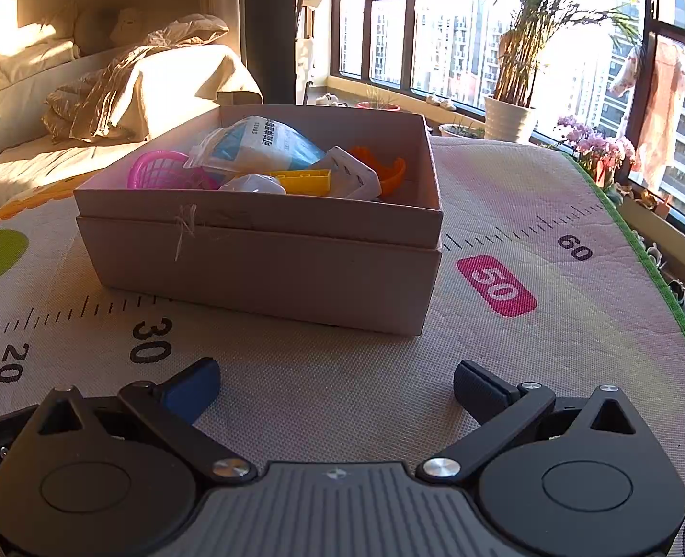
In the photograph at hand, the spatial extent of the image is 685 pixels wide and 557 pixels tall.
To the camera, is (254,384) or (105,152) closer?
(254,384)

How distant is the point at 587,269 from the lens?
0.719ft

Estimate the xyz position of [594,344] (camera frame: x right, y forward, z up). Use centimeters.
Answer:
(14.4, 16.5, -3.8)

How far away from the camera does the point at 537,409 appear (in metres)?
0.072

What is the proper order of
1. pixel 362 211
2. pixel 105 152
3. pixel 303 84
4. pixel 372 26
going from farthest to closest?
pixel 372 26
pixel 303 84
pixel 105 152
pixel 362 211

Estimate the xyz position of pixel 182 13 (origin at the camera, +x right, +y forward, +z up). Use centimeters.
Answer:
(-62.8, 101.5, 105.0)

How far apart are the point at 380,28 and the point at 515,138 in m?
2.056

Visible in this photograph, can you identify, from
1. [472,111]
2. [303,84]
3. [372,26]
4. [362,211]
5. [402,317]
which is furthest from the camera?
[372,26]

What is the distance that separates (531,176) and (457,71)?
8.609 feet

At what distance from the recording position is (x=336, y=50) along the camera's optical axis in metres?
3.434

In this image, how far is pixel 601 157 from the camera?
1179 millimetres

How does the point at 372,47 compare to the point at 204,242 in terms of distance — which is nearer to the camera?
the point at 204,242

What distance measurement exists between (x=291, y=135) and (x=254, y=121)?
0.030m

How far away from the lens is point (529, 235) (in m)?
0.256

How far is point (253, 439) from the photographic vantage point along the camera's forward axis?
0.416 ft

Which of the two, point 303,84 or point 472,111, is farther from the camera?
point 472,111

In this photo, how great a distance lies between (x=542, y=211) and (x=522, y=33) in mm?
1768

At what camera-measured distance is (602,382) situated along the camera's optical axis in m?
0.144

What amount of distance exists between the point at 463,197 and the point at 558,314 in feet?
0.490

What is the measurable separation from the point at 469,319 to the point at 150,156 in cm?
21.1

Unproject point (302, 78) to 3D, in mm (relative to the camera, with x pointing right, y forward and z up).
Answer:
(-191, 1514, 958)

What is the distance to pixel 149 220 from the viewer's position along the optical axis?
0.499ft

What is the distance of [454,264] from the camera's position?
0.726ft
